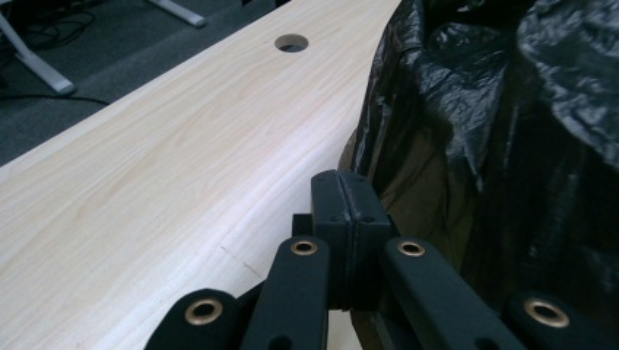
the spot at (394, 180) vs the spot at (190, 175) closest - The spot at (394, 180)
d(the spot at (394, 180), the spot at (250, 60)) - 36.4cm
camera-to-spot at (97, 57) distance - 159.1cm
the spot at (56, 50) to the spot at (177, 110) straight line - 178.8cm
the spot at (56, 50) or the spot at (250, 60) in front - The spot at (250, 60)
